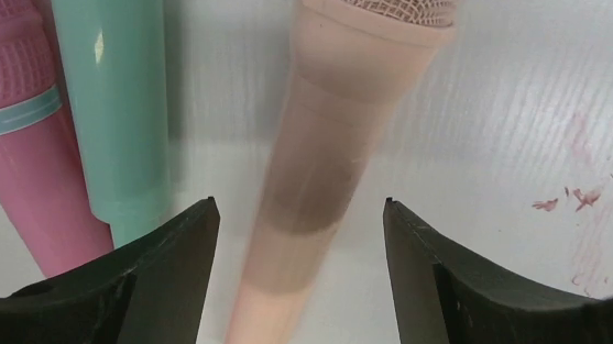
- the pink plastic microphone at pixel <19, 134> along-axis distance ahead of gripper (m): 0.02
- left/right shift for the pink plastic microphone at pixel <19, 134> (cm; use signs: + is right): -10
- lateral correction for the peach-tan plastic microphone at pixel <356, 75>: right
